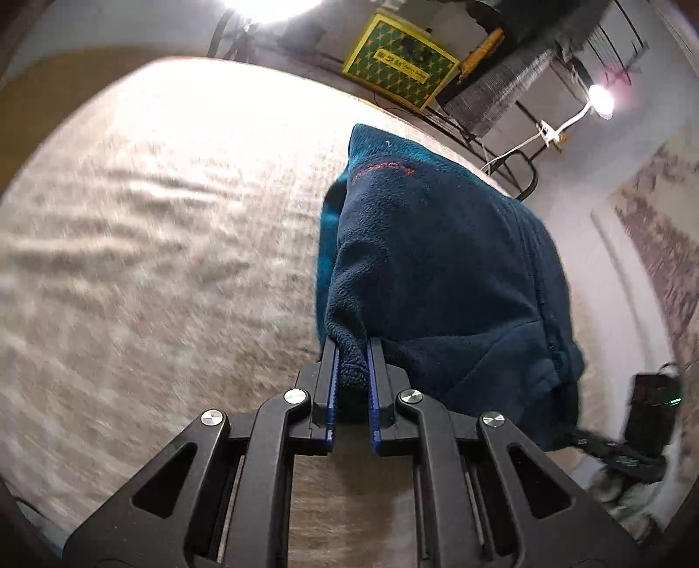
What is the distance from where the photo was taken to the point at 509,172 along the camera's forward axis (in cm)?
122.9

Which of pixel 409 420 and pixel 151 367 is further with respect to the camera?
pixel 151 367

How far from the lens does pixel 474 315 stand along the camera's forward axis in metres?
0.155

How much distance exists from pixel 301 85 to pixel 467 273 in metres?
0.430

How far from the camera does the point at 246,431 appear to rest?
6.6 centimetres

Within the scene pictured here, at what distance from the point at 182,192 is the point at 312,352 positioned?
6.92 inches

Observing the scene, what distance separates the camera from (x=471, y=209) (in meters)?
0.174

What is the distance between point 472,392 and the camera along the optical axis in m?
0.137

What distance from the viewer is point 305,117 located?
0.320 metres

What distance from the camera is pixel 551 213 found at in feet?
4.155

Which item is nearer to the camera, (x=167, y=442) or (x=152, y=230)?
(x=167, y=442)

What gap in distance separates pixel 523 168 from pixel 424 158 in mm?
1445

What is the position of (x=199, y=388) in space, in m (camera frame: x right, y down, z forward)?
(-0.093, 0.069, 0.138)

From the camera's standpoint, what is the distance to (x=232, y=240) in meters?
0.195

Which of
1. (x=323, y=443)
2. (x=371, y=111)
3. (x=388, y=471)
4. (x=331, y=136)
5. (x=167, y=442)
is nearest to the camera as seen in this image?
(x=323, y=443)

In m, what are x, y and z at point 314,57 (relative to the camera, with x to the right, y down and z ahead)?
(-0.126, -0.820, 0.748)

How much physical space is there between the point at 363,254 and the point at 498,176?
62.89 inches
